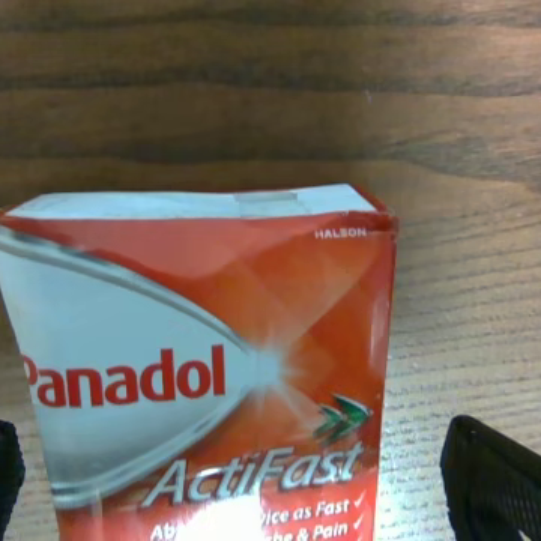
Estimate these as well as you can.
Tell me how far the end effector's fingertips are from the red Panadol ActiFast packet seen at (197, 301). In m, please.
about 0.033 m

